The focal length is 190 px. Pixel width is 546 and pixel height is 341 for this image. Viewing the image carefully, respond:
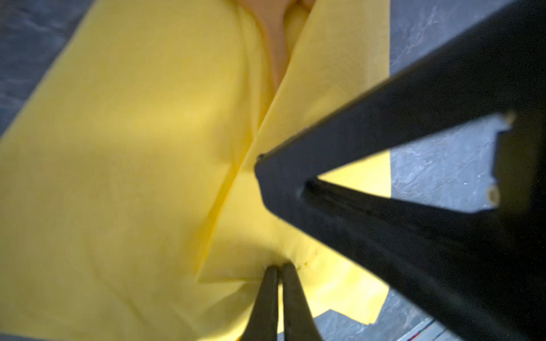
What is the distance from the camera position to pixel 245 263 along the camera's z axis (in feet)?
0.279

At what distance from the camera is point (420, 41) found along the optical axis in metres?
0.102

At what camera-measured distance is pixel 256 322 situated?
63 mm

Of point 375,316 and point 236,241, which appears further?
point 375,316

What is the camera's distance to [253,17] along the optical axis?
0.227 feet

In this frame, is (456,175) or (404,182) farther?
(456,175)

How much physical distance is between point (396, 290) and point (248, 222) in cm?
5.6

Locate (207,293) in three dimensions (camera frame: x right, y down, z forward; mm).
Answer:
(-30, 51, 83)

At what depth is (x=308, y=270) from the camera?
0.100 metres

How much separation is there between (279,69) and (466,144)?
0.154 meters

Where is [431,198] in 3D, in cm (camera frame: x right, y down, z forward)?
(11.3, 2.1, 13.9)

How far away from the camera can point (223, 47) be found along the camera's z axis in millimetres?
67

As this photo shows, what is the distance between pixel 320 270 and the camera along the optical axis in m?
0.103

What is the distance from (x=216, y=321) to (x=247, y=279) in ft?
0.073

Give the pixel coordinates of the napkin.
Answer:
[133, 147]

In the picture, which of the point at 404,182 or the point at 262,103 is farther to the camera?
the point at 404,182

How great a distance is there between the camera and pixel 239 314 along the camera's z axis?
64 mm

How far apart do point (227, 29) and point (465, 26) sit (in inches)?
5.51
